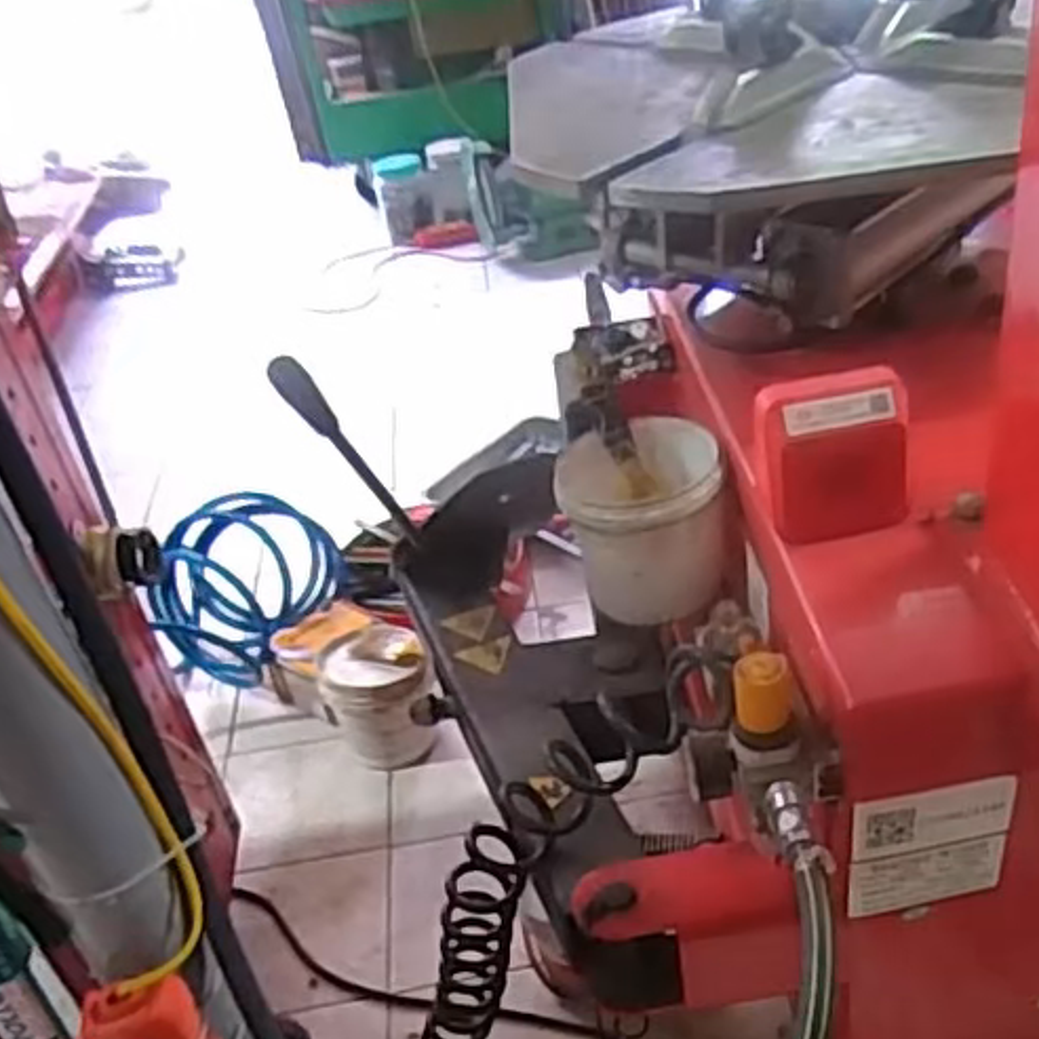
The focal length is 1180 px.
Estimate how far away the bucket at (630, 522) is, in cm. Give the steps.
Edges: (641, 416), (641, 628)
Physical size ≈ 16.7 cm
Apparent size = 628 - 416 = 212 px
Depth = focal length × physical size / apparent size = 1180 × 16.7 / 212 = 93.0 cm
